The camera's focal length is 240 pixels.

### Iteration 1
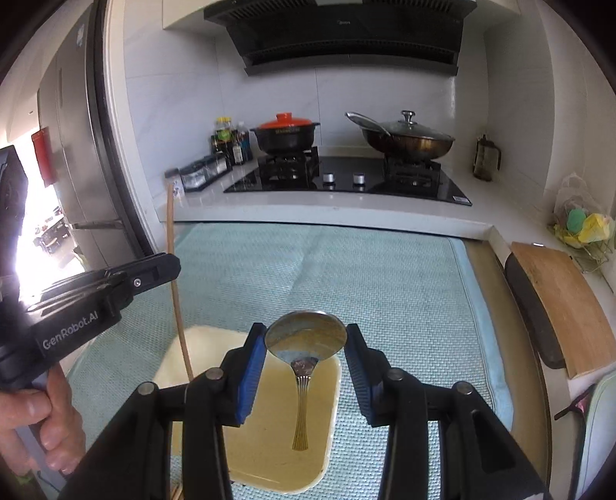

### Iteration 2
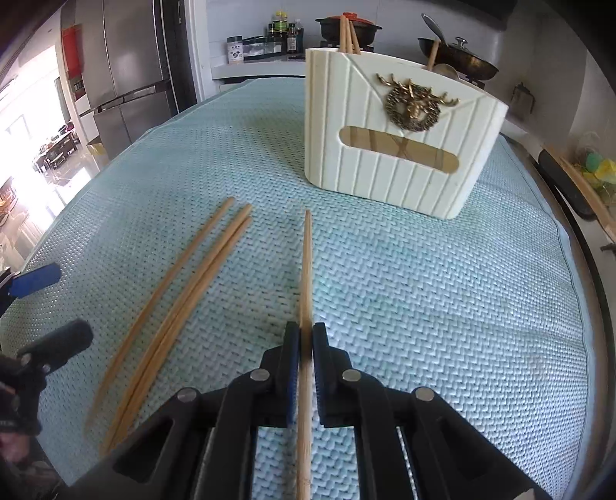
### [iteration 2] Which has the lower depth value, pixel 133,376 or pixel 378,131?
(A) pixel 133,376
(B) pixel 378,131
A


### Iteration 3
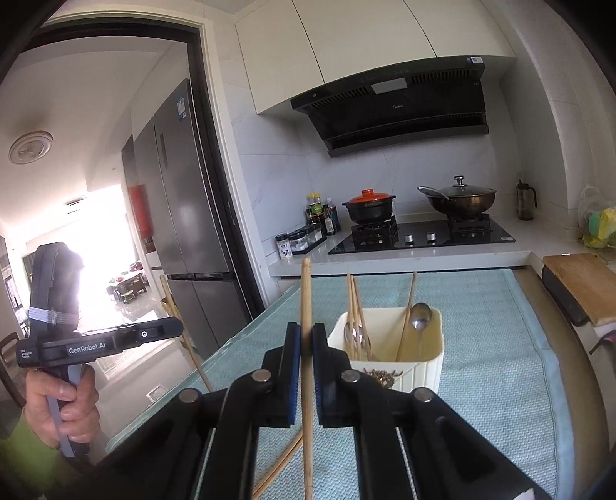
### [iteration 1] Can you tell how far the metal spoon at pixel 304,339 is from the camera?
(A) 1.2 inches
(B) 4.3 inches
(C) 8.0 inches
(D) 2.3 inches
B

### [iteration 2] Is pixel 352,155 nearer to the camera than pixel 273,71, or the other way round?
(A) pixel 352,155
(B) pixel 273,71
A

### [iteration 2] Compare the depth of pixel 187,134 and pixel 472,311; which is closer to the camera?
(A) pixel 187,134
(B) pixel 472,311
B

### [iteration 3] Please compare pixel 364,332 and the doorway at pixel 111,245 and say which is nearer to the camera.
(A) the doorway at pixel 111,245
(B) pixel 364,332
B

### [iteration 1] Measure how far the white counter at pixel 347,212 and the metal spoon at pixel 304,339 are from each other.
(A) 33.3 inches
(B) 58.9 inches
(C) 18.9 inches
C

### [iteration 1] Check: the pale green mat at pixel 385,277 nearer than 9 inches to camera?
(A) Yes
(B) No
B

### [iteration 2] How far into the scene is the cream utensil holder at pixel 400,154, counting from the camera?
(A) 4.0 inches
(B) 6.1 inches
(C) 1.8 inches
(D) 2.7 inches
B

